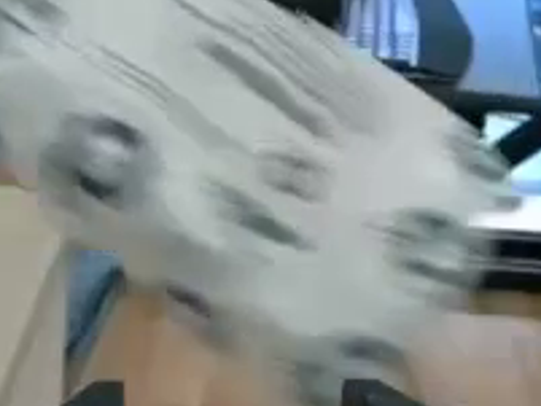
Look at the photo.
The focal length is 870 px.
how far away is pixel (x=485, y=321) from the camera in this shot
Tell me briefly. Depth: 75.6 centimeters.
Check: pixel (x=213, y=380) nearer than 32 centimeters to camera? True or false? false
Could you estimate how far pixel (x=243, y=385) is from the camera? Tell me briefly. About 64.9 centimeters.
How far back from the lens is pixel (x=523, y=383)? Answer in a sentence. I'd estimate 68.8 centimeters.
